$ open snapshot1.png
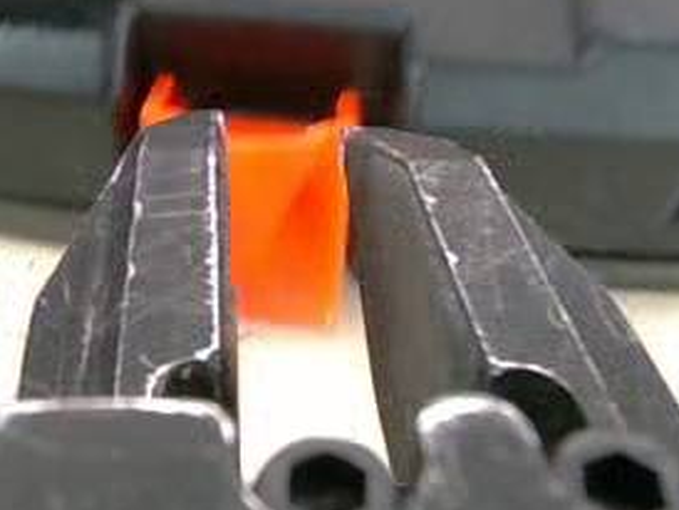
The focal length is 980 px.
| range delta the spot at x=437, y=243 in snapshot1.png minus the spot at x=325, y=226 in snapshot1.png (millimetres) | -42 |
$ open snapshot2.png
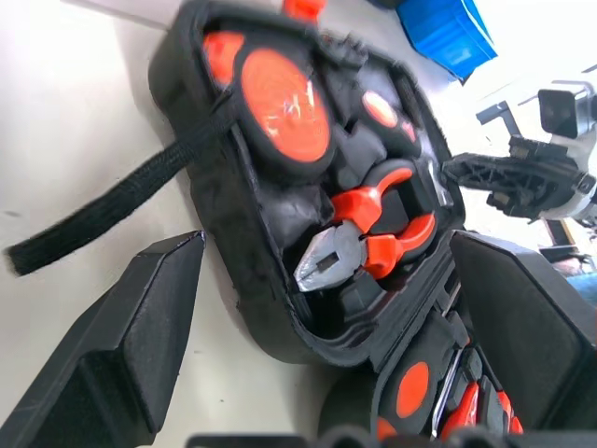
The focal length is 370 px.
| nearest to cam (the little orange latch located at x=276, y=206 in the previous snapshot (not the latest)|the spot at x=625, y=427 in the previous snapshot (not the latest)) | spot at x=625, y=427 in the previous snapshot (not the latest) |
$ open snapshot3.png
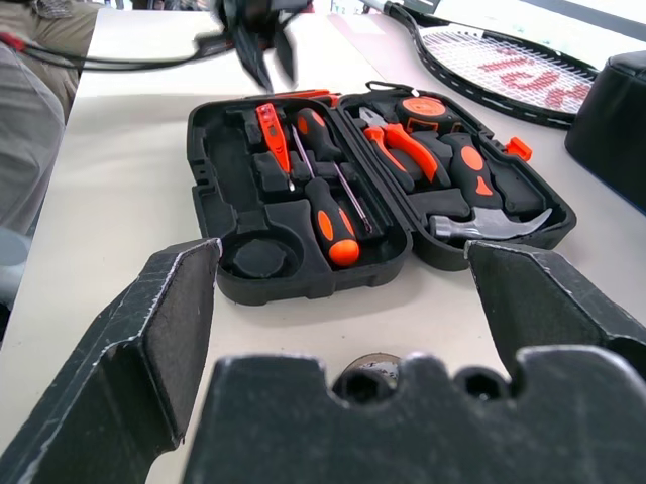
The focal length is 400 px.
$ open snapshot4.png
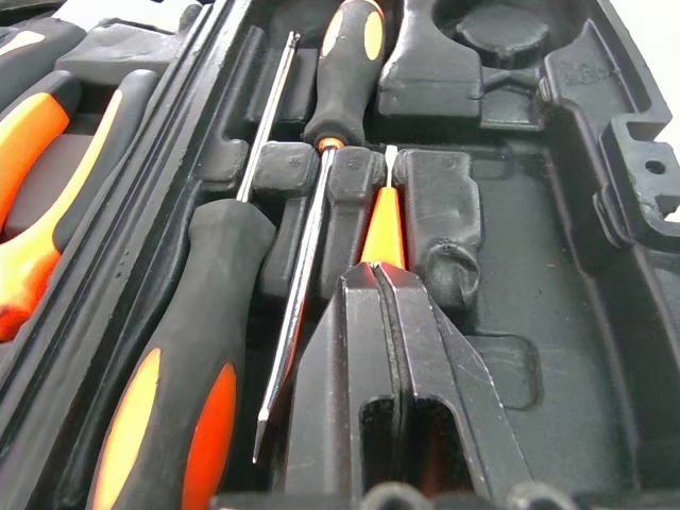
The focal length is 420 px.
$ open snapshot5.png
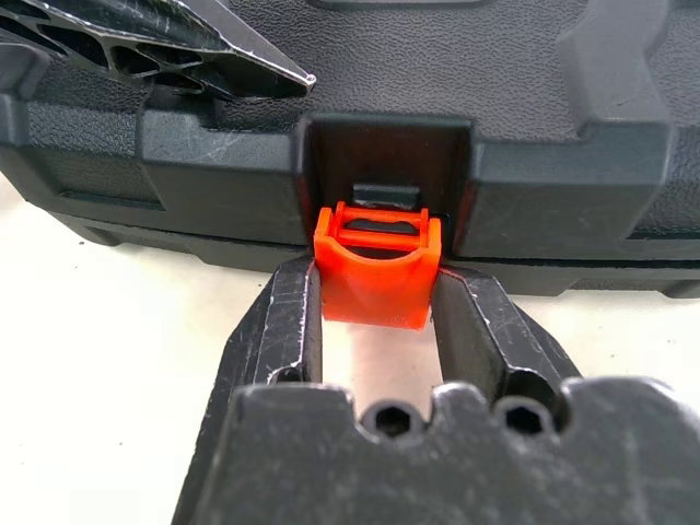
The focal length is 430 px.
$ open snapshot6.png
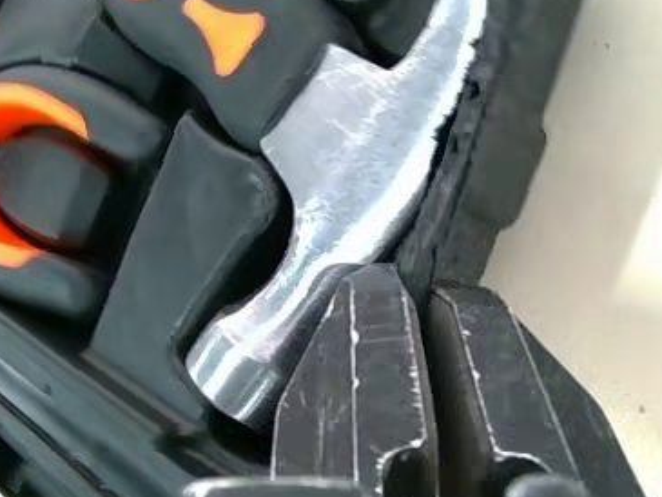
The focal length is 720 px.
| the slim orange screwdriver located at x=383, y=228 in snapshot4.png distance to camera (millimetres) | 117 |
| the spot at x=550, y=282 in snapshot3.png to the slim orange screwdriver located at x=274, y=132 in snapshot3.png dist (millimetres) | 328 |
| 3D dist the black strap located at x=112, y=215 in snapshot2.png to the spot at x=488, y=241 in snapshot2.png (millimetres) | 94 |
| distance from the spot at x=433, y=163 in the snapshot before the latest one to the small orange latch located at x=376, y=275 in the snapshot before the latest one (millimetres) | 29 |
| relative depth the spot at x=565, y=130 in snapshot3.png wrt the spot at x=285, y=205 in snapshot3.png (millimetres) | 200 |
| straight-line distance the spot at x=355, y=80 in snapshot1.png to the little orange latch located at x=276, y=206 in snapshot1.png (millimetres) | 24 |
